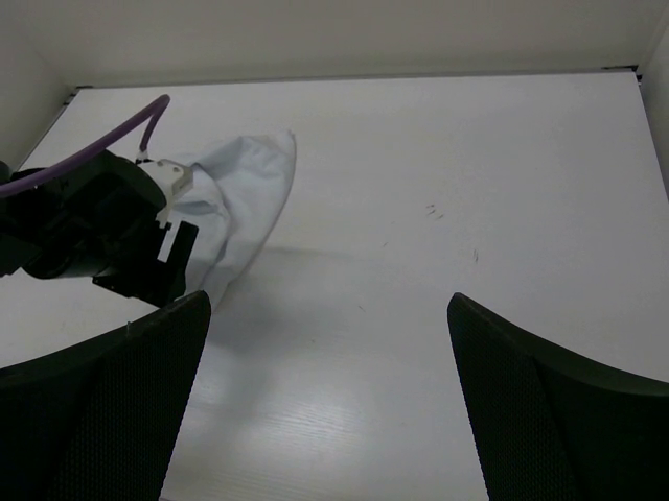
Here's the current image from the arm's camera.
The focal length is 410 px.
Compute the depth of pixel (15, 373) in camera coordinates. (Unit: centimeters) Pixel (15, 373) sits about 7.5 centimeters away.
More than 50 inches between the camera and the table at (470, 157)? no
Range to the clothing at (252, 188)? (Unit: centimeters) Its depth is about 65.0 centimeters.
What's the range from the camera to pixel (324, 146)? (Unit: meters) Approximately 0.674 meters.
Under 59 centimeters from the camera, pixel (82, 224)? yes
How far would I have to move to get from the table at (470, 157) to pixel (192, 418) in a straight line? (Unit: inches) I'd say 20.2 inches.
